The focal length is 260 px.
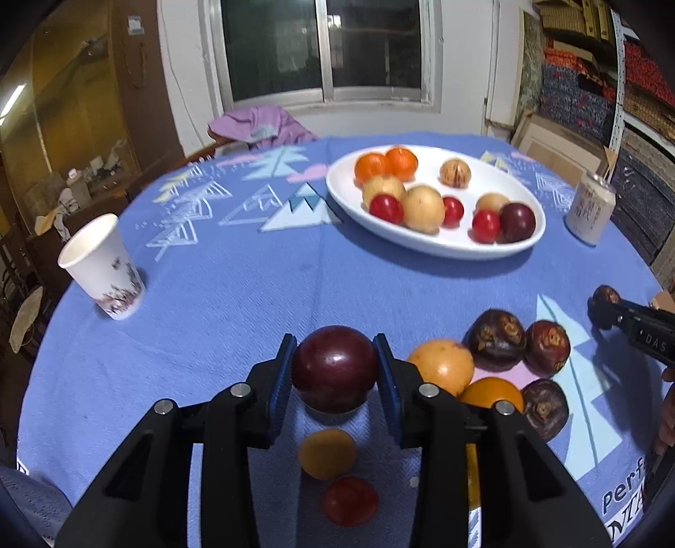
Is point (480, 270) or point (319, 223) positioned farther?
point (319, 223)

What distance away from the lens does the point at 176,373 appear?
15.3 centimetres

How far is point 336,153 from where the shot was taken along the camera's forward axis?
1.330ft

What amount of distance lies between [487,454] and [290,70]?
152.4 centimetres

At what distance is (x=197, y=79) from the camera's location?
858 millimetres

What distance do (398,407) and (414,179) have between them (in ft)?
1.040

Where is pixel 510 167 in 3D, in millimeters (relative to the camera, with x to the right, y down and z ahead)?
(337, -210, 375)

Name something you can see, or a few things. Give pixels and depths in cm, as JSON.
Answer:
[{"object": "round maroon plum", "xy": [334, 369], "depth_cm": 9.6}]

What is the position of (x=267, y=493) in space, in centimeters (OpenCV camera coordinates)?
(-3.6, 11.6, 10.0)

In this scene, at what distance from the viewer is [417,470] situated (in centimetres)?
10.6

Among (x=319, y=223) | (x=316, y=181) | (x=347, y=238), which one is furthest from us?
(x=316, y=181)

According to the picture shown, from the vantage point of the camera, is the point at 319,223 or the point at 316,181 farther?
the point at 316,181

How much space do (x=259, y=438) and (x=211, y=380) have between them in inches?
4.31

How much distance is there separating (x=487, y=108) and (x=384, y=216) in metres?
1.470

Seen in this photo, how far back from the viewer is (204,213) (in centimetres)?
31.1

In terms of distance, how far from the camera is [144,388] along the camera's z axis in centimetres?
14.1

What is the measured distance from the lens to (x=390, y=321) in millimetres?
178

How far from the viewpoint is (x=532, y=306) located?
0.566 ft
